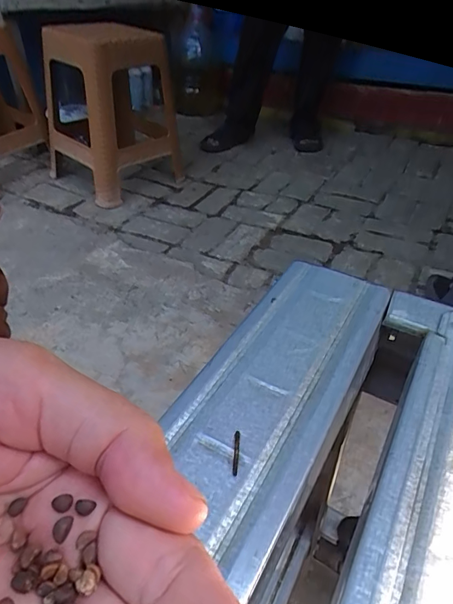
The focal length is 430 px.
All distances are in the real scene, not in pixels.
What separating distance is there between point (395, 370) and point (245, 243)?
0.949m

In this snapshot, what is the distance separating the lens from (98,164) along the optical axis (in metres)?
1.336

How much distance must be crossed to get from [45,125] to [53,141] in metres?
0.067

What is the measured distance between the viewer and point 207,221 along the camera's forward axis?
137.1 cm

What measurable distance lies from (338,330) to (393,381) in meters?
0.097

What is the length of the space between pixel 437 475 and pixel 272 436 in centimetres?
7.6

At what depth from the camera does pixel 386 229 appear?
4.033ft

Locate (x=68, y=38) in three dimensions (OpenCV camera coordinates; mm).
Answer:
(-450, -753, 1220)

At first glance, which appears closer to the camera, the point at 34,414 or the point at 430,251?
the point at 34,414

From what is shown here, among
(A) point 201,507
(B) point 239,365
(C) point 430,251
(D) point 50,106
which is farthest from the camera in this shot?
(D) point 50,106

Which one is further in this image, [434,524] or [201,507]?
[434,524]

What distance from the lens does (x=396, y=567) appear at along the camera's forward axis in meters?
0.165

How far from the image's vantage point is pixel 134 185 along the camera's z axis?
152.6cm

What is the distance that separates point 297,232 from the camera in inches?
49.79

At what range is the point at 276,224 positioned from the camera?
1320mm

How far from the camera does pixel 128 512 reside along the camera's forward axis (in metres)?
0.101

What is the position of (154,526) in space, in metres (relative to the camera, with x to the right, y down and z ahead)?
(-0.017, 0.052, 0.099)

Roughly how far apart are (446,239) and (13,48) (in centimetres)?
144.8

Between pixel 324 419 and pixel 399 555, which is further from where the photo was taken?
pixel 324 419

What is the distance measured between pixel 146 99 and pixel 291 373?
2.294 meters

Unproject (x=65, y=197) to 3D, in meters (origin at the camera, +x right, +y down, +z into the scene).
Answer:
(-0.562, -0.367, 1.499)

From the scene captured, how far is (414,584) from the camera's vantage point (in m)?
0.159

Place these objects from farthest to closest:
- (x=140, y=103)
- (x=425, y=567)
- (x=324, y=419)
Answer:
(x=140, y=103) → (x=324, y=419) → (x=425, y=567)
